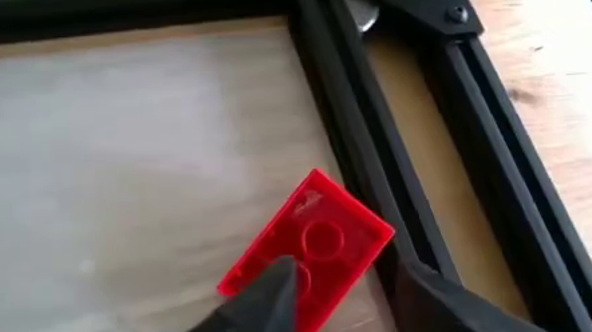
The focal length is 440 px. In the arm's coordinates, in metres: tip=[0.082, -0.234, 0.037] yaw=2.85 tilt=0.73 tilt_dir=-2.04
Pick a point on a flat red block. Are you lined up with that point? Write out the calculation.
Flat red block: pixel (307, 253)
Going straight down, the gripper lands at: (331, 289)
Offset right in the image: about -0.007 m
Offset up in the image: about 0.010 m
Image right, in the arm's axes = (cos(yaw), sin(yaw)) = (cos(2.85), sin(2.85)) = (-0.958, 0.287)
Image up, in the arm's axes = (-sin(yaw), cos(yaw)) = (-0.287, -0.958)
Move = offset right * image right + offset up * image up = -0.007 * (-0.958, 0.287) + 0.010 * (-0.287, -0.958) = (0.004, -0.012) m
New position = tip + move = (0.082, -0.234) + (0.004, -0.012) = (0.086, -0.246) m
Length of the move = sqrt(0.004^2 + (-0.012)^2) = 0.013 m
Lined up (within 0.02 m)? 0.013 < 0.02, so yes
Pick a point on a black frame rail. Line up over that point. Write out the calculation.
Black frame rail: pixel (377, 137)
Going straight down, the gripper lands at: (331, 289)
Offset right in the image: about 0.024 m
Offset up in the image: about 0.065 m
Image right, in the arm's axes = (cos(yaw), sin(yaw)) = (cos(2.85), sin(2.85)) = (-0.958, 0.287)
Image up, in the arm's axes = (-sin(yaw), cos(yaw)) = (-0.287, -0.958)
Move = offset right * image right + offset up * image up = 0.024 * (-0.958, 0.287) + 0.065 * (-0.287, -0.958) = (-0.042, -0.055) m
New position = tip + move = (0.082, -0.234) + (-0.042, -0.055) = (0.040, -0.289) m
Length of the move = sqrt((-0.042)^2 + (-0.055)^2) = 0.069 m
Lined up before moving (within 0.02 m)? 0.069 >= 0.02, so no
